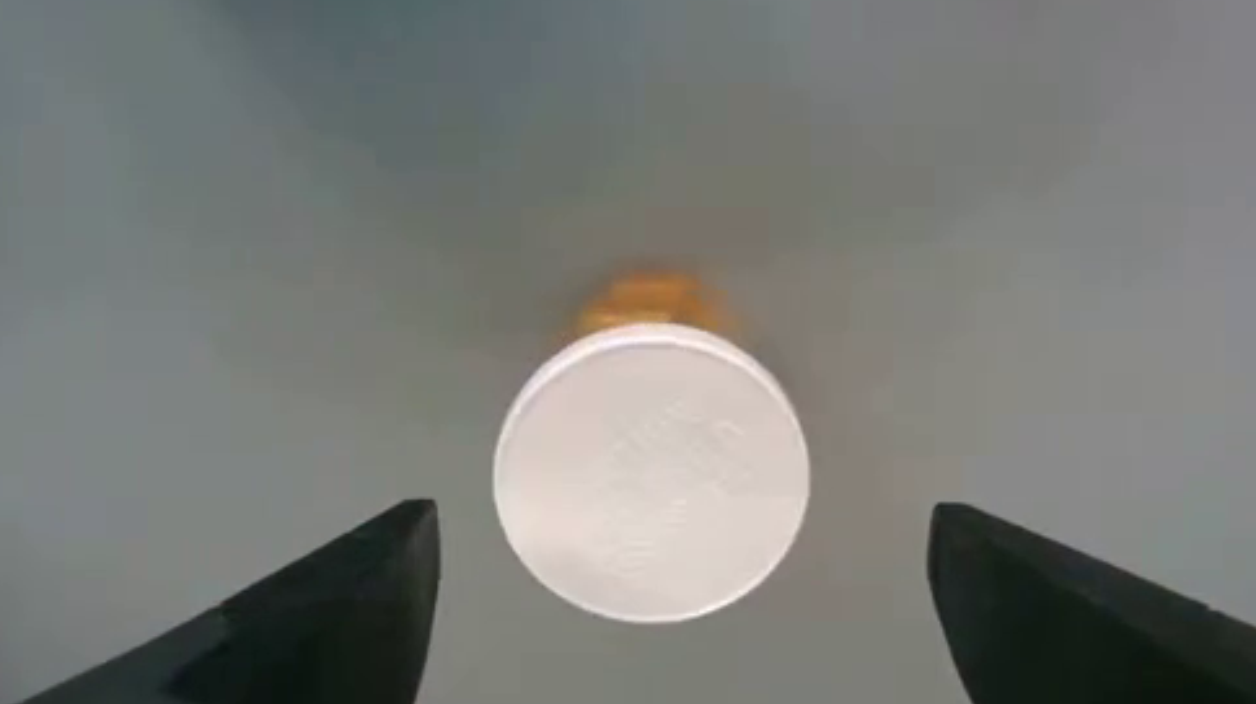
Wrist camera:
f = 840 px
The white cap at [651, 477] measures 4.3 cm across.
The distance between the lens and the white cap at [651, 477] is 11.2 cm.
